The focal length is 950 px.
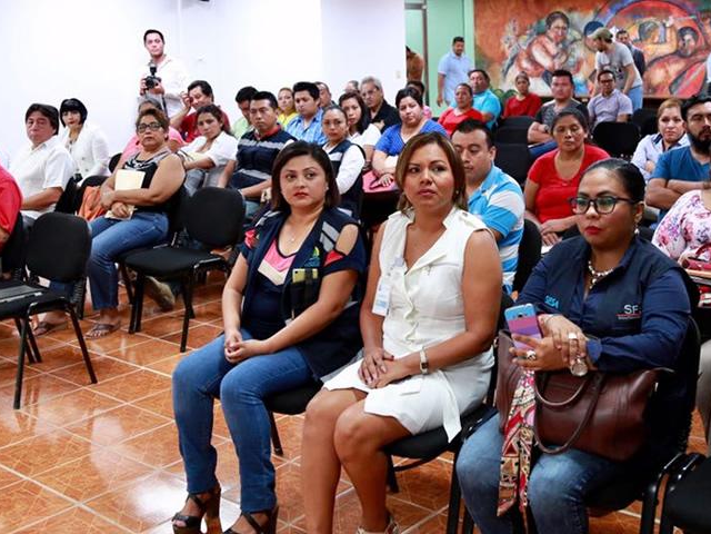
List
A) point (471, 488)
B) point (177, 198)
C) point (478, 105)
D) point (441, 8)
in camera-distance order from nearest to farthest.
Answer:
point (471, 488) → point (177, 198) → point (478, 105) → point (441, 8)

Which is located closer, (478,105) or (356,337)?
(356,337)

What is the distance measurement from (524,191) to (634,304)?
8.97 feet

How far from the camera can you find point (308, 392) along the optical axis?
2928 mm

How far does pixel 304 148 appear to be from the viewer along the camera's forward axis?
3.20 metres

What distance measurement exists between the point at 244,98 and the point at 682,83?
7.56 m

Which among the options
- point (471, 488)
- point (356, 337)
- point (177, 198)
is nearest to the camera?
point (471, 488)

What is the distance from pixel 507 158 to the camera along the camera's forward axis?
260 inches

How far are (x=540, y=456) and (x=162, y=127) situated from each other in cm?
398

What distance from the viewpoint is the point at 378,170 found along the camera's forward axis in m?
6.37

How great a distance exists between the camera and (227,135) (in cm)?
697

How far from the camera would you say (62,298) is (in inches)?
177

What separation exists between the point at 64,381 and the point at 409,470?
2.10 meters

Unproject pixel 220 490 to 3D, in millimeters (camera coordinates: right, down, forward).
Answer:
(-443, 735, 3176)

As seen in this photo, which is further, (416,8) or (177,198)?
(416,8)

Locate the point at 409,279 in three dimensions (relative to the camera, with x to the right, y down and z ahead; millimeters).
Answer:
(159, 37, 2783)

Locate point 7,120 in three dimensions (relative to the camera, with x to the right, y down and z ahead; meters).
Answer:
(-3.21, -1.35, 9.01)

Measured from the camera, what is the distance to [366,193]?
18.9 feet

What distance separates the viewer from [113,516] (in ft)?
10.5

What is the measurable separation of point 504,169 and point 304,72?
187 inches

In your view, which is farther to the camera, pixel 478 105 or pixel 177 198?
pixel 478 105

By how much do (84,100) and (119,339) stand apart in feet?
15.7

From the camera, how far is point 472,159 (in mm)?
4028
